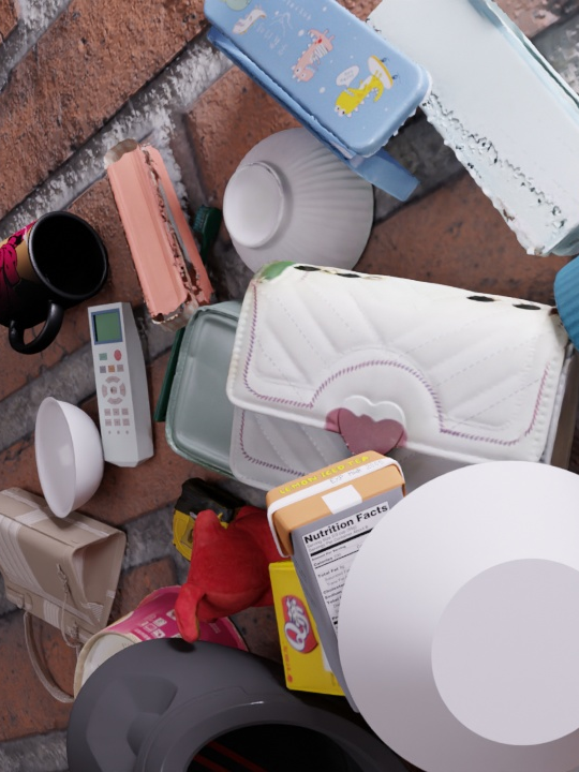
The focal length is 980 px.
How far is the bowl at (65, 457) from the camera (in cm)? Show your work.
Endpoints: (49, 396), (67, 515)
Physical size ≈ 11.1 cm
Size in the image = √((67 - 49)² + (515 - 396)²) = 120 px
Depth = focal length · physical size / size in the image = 980 · 11.1 / 120 = 90.7 cm
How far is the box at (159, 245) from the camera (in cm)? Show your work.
Endpoints: (125, 139), (185, 322)
Physical size ≈ 15.5 cm
Size in the image = √((185 - 125)² + (322 - 139)²) = 193 px
Depth = focal length · physical size / size in the image = 980 · 15.5 / 193 = 78.7 cm
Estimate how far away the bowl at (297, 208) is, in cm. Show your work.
Endpoints: (222, 199), (373, 199)
Physical size ≈ 10.7 cm
Size in the image = 373 - 222 = 151 px
Depth = focal length · physical size / size in the image = 980 · 10.7 / 151 = 69.4 cm
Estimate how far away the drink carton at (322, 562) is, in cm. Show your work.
Endpoints: (393, 458), (340, 692)
Physical size ≈ 13.1 cm
Size in the image = √((393 - 340)² + (692 - 458)²) = 240 px
Depth = focal length · physical size / size in the image = 980 · 13.1 / 240 = 53.5 cm
